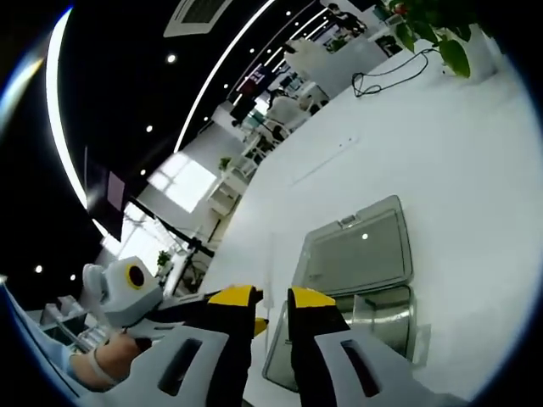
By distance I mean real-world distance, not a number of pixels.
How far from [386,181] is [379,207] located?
0.264ft

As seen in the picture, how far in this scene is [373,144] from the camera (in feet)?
1.077

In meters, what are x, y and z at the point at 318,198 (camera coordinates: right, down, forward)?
(0.103, -0.019, 0.389)

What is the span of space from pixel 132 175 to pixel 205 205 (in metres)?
2.310

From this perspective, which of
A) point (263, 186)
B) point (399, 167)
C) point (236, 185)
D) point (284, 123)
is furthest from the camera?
point (236, 185)

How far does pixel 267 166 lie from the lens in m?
1.019

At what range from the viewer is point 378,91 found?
43.4 cm

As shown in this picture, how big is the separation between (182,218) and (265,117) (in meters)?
3.628

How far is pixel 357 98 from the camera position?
551 mm

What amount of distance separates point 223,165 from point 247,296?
166.01 inches

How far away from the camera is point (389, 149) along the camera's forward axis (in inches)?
10.89

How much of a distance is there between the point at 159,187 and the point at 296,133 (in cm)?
472.3

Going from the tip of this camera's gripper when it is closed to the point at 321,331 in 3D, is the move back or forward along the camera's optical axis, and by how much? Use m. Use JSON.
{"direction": "back", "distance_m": 0.064}

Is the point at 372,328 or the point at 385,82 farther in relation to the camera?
the point at 385,82

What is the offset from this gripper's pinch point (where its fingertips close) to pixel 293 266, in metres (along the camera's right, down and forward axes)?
(0.035, 0.049, 0.193)

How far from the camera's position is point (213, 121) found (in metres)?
5.412

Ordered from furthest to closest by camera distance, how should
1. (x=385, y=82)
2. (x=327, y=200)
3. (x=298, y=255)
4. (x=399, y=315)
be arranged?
(x=385, y=82) > (x=327, y=200) > (x=298, y=255) > (x=399, y=315)

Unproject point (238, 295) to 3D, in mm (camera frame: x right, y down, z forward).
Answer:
(-17, 44, 82)

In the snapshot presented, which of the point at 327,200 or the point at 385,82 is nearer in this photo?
the point at 327,200

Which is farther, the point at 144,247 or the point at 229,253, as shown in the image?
the point at 144,247

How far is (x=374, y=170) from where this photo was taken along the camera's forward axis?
28.7 centimetres

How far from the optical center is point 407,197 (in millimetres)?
198

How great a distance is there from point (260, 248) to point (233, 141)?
584.6 cm

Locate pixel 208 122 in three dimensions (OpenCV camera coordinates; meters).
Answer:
(-2.165, -2.878, 5.345)

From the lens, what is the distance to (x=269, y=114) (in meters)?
1.993

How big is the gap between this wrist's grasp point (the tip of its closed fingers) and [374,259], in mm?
118

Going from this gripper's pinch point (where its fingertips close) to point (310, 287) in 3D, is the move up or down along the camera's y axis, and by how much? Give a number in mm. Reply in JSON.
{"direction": "down", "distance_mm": 45}
